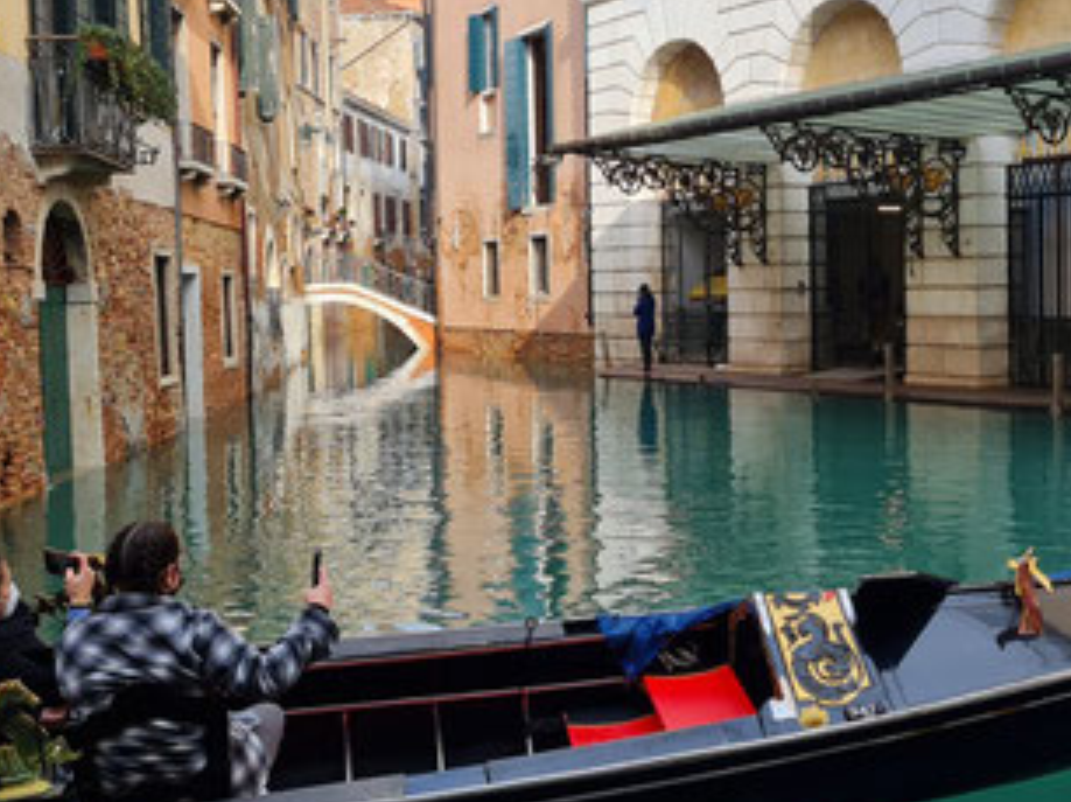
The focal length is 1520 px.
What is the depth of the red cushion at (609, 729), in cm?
504.3
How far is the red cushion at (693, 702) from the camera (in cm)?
506.2
